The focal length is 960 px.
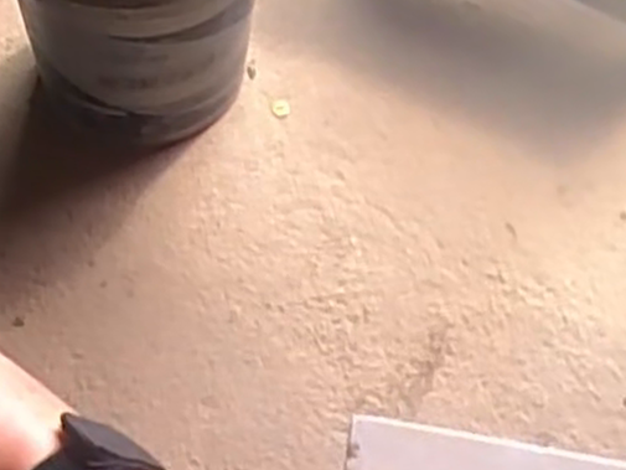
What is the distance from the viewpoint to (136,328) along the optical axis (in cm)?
93.3

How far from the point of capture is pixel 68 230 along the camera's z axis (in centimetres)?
97.2

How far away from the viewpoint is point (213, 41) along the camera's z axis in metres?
0.902

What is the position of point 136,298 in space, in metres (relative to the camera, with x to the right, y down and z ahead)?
(-0.176, 0.063, 0.947)

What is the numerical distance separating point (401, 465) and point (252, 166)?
0.732 m

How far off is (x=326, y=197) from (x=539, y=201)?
225 mm

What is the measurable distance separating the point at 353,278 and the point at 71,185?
313mm

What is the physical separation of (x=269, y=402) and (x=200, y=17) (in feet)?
1.187

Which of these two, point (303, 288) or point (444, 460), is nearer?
point (444, 460)

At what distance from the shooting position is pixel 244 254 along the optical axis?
0.985m

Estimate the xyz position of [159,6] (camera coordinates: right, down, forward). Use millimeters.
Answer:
(-133, -197, 822)

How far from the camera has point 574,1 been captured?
3.840 feet

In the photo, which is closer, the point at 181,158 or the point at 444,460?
the point at 444,460

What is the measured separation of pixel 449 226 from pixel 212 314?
270 mm

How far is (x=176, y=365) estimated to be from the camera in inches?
36.21

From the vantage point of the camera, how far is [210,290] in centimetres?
95.6

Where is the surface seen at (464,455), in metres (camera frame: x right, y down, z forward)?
(0.049, 0.073, 0.327)

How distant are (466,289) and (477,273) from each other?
2.4 centimetres

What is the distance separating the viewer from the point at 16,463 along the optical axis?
290 mm

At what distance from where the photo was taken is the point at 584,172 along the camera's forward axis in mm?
1073
